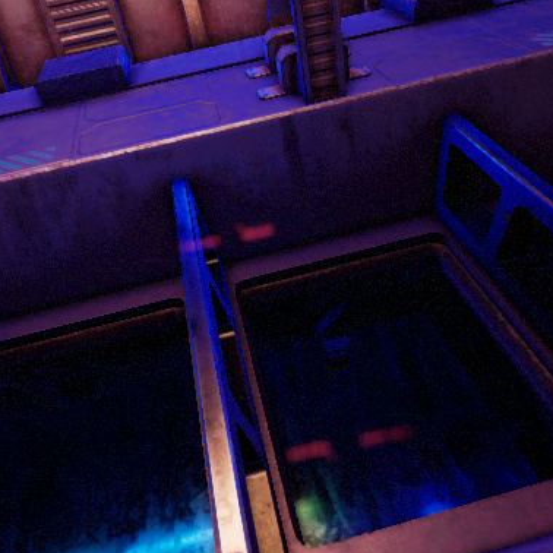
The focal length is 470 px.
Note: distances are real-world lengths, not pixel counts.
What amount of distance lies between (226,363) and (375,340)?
0.66 meters

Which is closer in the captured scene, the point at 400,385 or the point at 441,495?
the point at 441,495

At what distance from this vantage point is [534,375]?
5.18 ft

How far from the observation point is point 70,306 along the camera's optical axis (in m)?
2.04

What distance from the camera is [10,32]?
2863mm

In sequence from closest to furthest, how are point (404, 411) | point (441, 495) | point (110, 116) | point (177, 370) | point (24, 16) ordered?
point (441, 495), point (404, 411), point (177, 370), point (110, 116), point (24, 16)

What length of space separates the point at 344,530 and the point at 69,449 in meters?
1.05

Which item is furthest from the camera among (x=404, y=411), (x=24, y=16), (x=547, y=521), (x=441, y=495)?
(x=24, y=16)

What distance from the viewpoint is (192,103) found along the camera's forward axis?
6.98 ft

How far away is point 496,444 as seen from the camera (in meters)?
1.49

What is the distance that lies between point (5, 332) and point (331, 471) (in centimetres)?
147

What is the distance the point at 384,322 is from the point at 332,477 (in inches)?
28.4

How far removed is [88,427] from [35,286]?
663mm

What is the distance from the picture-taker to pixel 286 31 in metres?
2.17

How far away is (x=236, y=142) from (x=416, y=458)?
1.36m

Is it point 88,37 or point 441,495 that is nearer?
point 441,495

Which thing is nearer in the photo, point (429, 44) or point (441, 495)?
point (441, 495)

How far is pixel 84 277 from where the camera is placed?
202 centimetres

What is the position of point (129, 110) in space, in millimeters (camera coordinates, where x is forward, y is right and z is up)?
(2165, -649, 718)

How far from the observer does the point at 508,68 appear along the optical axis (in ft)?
6.56

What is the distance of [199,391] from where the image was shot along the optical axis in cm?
111

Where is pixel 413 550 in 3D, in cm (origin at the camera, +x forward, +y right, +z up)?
(112, 35, -70)

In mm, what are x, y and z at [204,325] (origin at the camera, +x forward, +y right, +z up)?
(1281, -199, -141)
